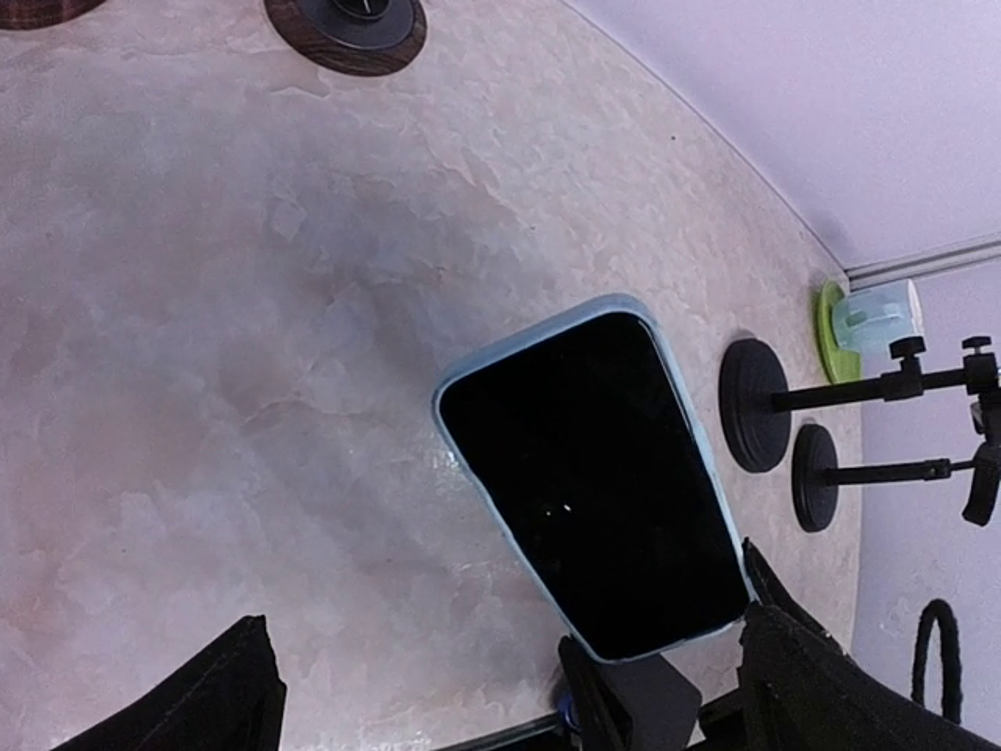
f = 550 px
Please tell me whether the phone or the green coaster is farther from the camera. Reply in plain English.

The green coaster is the farther one.

